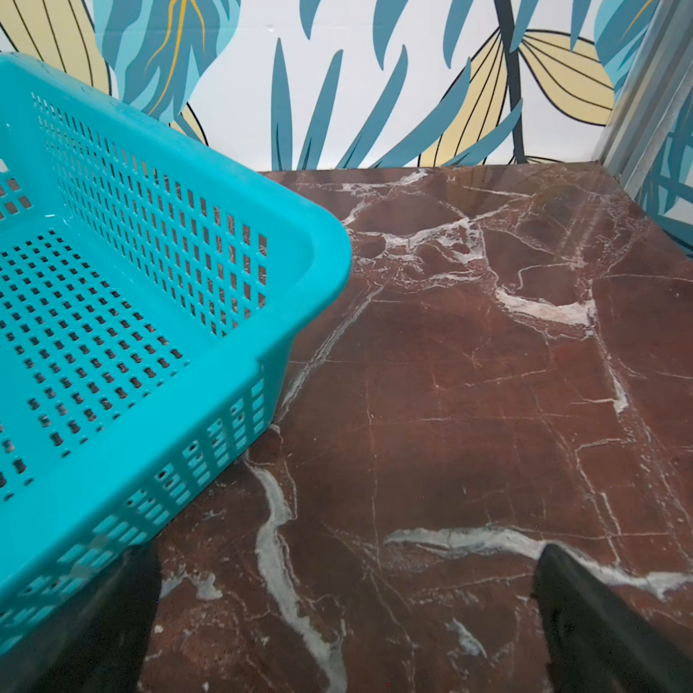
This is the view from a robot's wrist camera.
Along the camera's viewing axis, the basket at (63, 287) is 0.278m out.
To be in line with the basket at (63, 287), the fingertips should slide 0.200m to the left.
